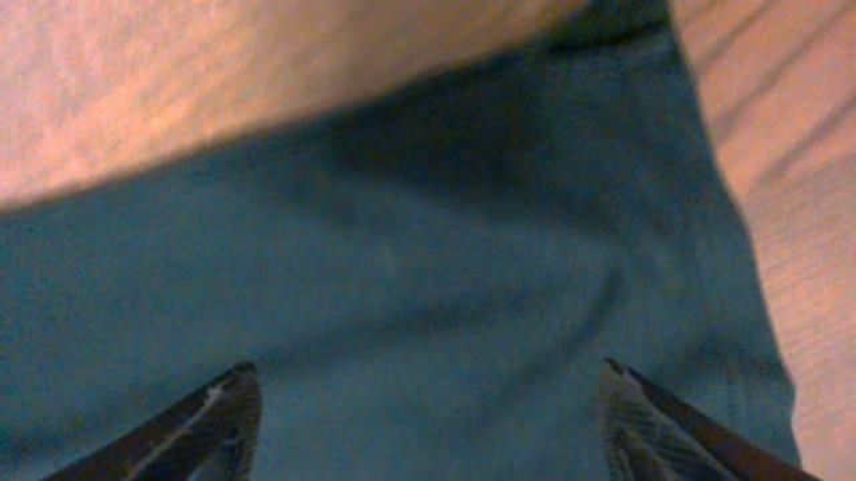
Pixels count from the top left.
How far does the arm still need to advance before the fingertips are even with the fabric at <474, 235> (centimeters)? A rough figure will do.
7 cm
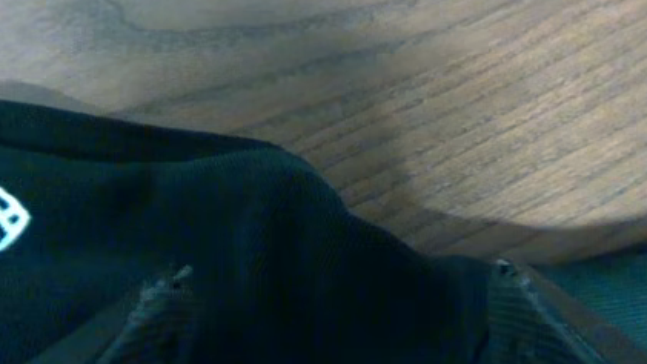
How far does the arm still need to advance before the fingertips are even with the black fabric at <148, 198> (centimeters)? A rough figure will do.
2 cm
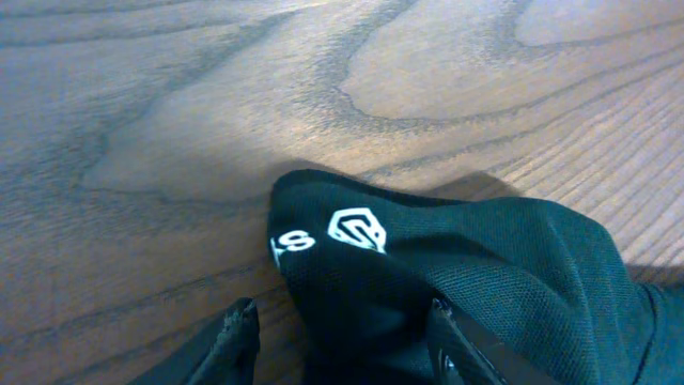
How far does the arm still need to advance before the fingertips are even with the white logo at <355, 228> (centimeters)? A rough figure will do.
2 cm
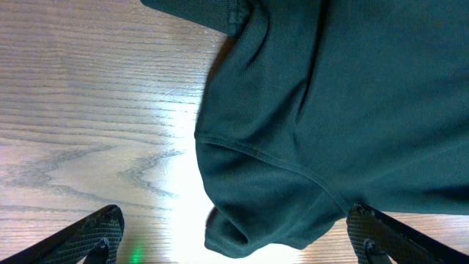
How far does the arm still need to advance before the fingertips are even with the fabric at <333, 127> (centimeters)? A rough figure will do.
13 cm
